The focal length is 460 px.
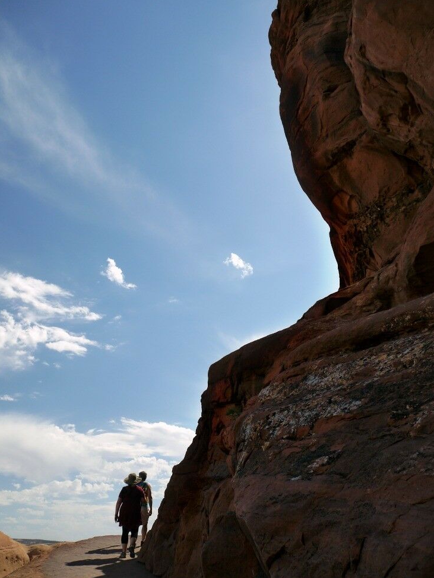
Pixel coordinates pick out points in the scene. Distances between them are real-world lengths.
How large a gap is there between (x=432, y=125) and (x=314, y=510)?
1066cm

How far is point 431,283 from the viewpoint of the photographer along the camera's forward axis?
9276mm

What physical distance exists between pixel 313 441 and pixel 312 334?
5186 millimetres

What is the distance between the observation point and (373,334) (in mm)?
6546

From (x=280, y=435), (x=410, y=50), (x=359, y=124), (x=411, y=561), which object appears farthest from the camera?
(x=359, y=124)

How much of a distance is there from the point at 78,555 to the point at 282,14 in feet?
71.6

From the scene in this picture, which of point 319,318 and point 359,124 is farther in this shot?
point 359,124

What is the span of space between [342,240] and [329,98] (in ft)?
18.0

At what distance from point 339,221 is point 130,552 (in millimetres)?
13571

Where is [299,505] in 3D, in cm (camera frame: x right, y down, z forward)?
(76, 199, 421)

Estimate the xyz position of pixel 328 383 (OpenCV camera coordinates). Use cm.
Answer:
(148, 125, 608)

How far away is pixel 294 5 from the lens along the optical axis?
19.0 metres

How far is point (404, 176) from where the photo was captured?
570 inches

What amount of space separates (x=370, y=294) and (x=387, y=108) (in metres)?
5.68

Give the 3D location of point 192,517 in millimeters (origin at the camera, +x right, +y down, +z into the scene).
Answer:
(-566, 5320, 10619)

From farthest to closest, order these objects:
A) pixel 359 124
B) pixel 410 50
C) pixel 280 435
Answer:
pixel 359 124 → pixel 410 50 → pixel 280 435

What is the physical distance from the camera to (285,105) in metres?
18.8

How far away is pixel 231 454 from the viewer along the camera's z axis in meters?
7.22

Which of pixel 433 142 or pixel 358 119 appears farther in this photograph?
pixel 358 119

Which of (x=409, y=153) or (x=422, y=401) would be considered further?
(x=409, y=153)

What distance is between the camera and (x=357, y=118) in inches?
602

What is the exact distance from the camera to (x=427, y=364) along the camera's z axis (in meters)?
4.91

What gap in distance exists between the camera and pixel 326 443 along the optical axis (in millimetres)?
4816
